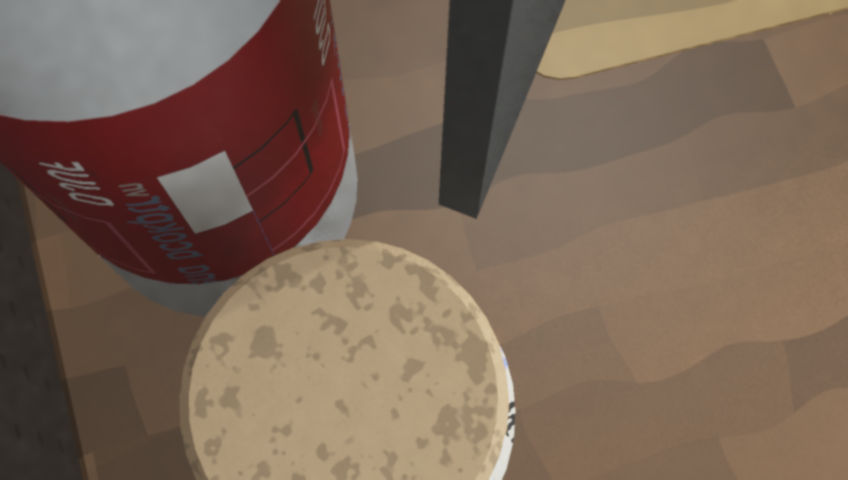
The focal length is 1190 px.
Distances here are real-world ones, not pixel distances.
Question: Quick check: how far is point (x=154, y=244) from point (x=320, y=458)?
Answer: 7.6 cm

Question: As seen in the photo, which lies farther from the camera: point (x=17, y=318) or point (x=141, y=245)?
Answer: point (x=17, y=318)

Question: Identify the one closer to the camera: point (x=154, y=244) or point (x=198, y=138).
Answer: point (x=198, y=138)

Question: Which one is deeper in the image, point (x=242, y=41) or point (x=128, y=186)?
Answer: point (x=128, y=186)

Question: i need the depth for point (x=320, y=458)
Answer: 19.8 cm

Question: Point (x=198, y=138) to point (x=128, y=186), how far?
Answer: 2.0 cm

